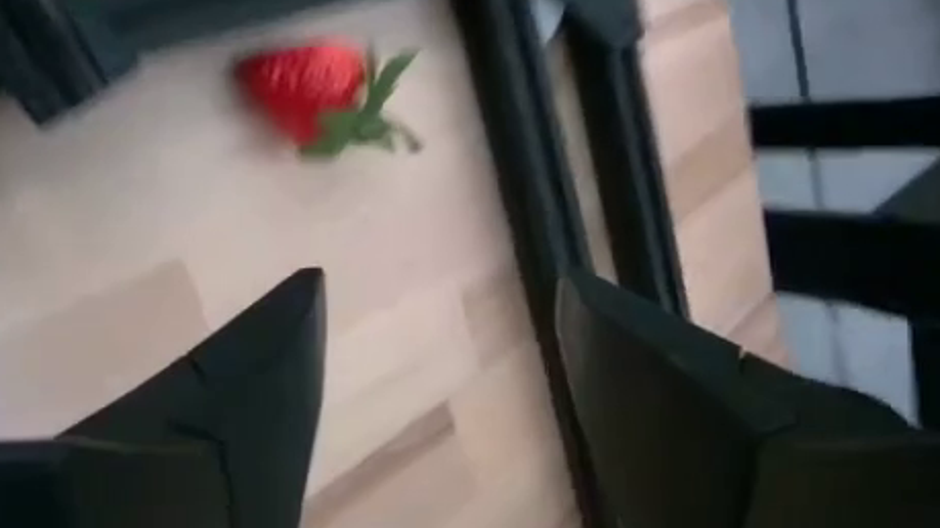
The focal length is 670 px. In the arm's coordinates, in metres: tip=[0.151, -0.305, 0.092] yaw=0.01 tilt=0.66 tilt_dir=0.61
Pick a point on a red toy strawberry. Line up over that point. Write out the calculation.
Red toy strawberry: pixel (320, 86)
Where the gripper would land: (250, 248)
Error right in the image ≈ 0.008 m
Error up in the image ≈ 0.044 m
Image right, in the arm's axes = (cos(yaw), sin(yaw)) = (cos(0.01), sin(0.01)) = (1.000, 0.010)
Image up, in the arm's axes = (-sin(yaw), cos(yaw)) = (-0.010, 1.000)
Move = error right × image right + error up × image up = 0.008 × (1.000, 0.010) + 0.044 × (-0.010, 1.000) = (0.008, 0.044) m
Goal = tip + move = (0.151, -0.305) + (0.008, 0.044) = (0.159, -0.261) m
Length of the move = √(0.008² + 0.044²) = 0.045 m
Already lined up (within 0.02 m)? 0.045 ≥ 0.02, so no
